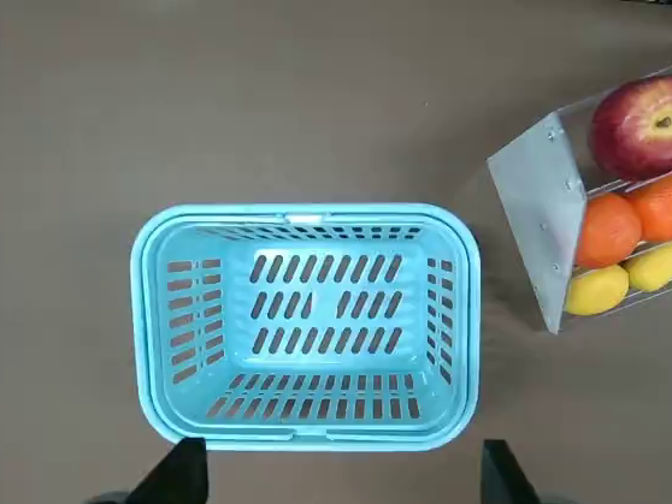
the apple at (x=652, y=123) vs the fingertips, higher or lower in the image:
higher
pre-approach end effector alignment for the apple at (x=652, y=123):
0.209m to the right, then 0.152m up
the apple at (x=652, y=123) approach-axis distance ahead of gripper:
0.207m
